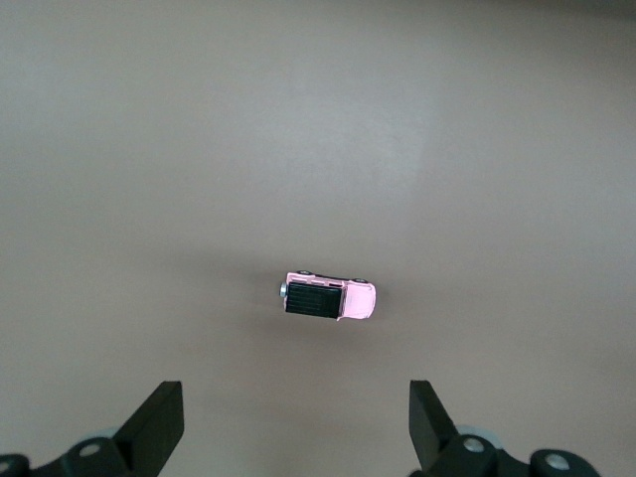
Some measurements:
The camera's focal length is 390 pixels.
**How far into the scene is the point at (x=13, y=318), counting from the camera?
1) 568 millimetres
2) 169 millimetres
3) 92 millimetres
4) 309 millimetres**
1) 568 millimetres

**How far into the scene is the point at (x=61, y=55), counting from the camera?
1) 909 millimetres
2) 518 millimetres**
2) 518 millimetres

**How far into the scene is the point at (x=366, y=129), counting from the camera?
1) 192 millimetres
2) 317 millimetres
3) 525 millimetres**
3) 525 millimetres

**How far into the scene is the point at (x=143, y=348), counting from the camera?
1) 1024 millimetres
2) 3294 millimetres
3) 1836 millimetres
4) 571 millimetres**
4) 571 millimetres

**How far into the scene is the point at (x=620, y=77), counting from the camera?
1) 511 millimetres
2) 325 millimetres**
1) 511 millimetres

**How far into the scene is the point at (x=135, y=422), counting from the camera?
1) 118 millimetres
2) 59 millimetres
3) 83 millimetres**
1) 118 millimetres

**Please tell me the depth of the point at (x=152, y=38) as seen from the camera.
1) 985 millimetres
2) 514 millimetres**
2) 514 millimetres

